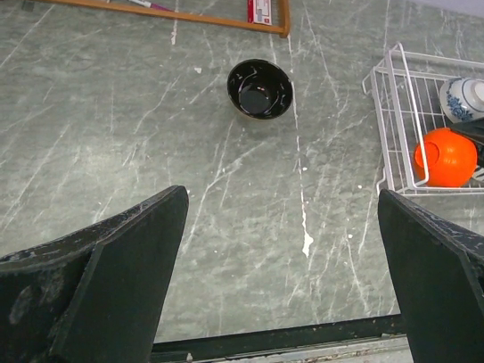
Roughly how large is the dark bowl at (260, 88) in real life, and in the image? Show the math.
Actual size ~ 11.1 cm
Edge pixels: (227, 89), (292, 89)
Size in the image = 292 - 227 = 65 px
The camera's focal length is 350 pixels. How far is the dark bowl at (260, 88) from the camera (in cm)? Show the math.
Distance from the camera = focal length * actual size / size in the image = 350 * 11.1 / 65 = 59.8 cm
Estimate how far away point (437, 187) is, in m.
0.601
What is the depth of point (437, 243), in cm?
9.0
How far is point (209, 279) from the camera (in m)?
0.519
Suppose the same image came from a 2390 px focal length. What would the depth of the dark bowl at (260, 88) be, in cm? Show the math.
Distance from the camera = focal length * actual size / size in the image = 2390 * 11.1 / 65 = 408.1 cm
